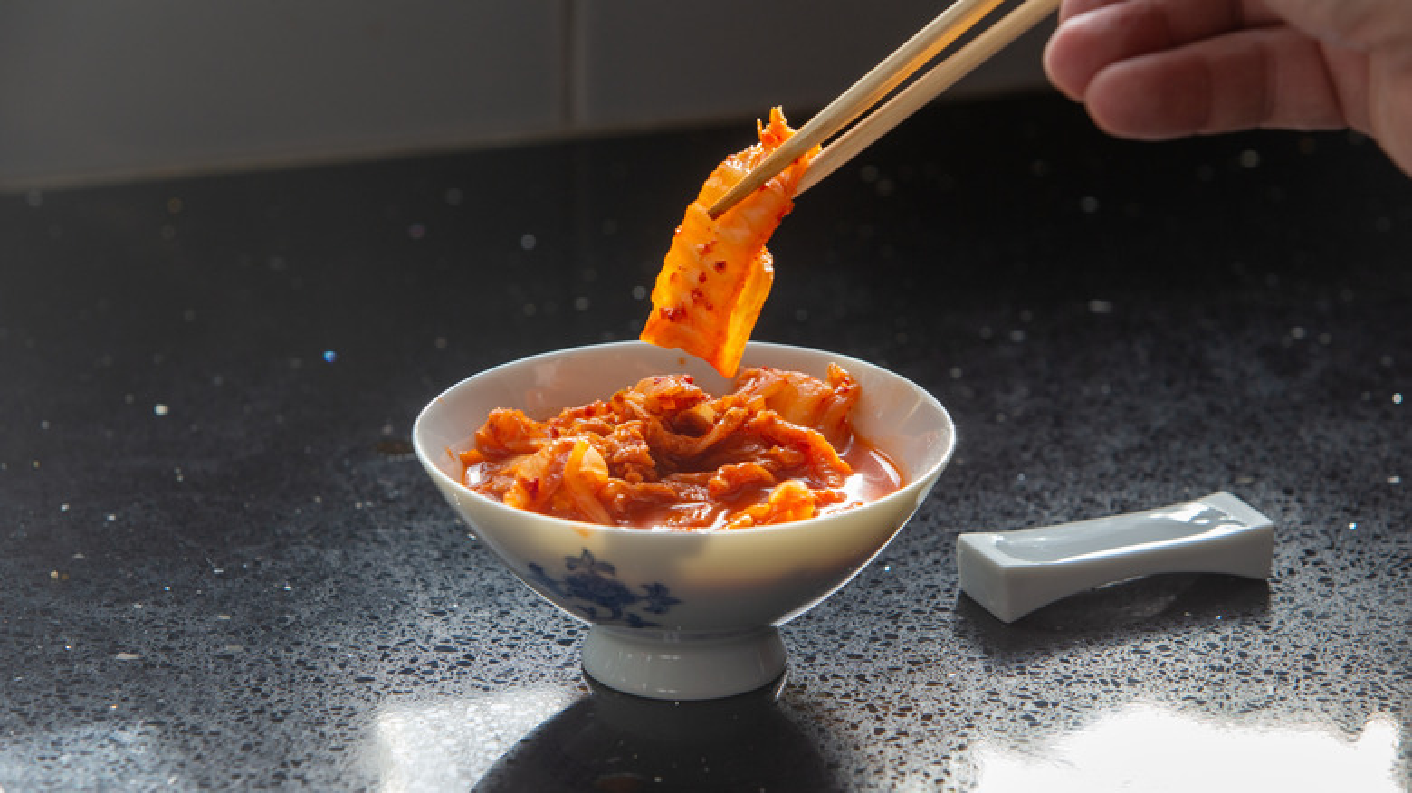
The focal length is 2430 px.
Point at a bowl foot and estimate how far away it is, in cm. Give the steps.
Position in the image: (683, 661)
Edge pixels: (583, 659), (782, 663)
Apparent span = sqrt((782 - 583)**2 + (663 - 659)**2) = 199 px
True span ~ 3.9 cm
Depth = focal length * true span / apparent span = 2430 * 3.9 / 199 = 47.6 cm
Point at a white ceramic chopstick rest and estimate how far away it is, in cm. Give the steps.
Position in the image: (1112, 551)
Edge pixels: (960, 576), (1271, 529)
Apparent span = sqrt((1271 - 960)**2 + (576 - 529)**2) = 315 px
True span ~ 6.6 cm
Depth = focal length * true span / apparent span = 2430 * 6.6 / 315 = 50.9 cm
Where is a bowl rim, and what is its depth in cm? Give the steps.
Position in the image: (667, 531)
Edge pixels: (411, 439), (954, 444)
Apparent span = sqrt((954 - 411)**2 + (444 - 439)**2) = 543 px
True span ~ 10.1 cm
Depth = focal length * true span / apparent span = 2430 * 10.1 / 543 = 45.2 cm
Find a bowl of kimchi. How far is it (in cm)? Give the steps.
Position in the image: (674, 565)
Edge pixels: (446, 500), (896, 527)
Apparent span = sqrt((896 - 446)**2 + (527 - 500)**2) = 451 px
True span ~ 8.4 cm
Depth = focal length * true span / apparent span = 2430 * 8.4 / 451 = 45.3 cm
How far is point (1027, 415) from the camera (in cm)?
61.5
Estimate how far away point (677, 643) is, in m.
0.470
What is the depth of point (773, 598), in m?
0.449
